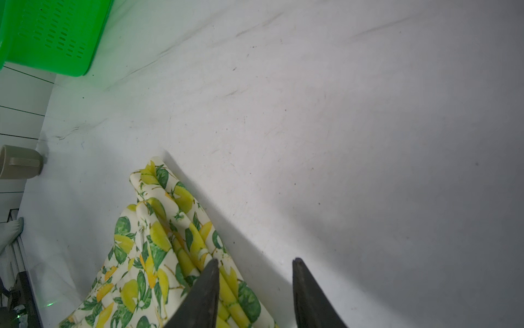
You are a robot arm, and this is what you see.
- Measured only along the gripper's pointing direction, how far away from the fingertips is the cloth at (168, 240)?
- 4 centimetres.
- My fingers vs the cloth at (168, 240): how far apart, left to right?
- 7 centimetres left.
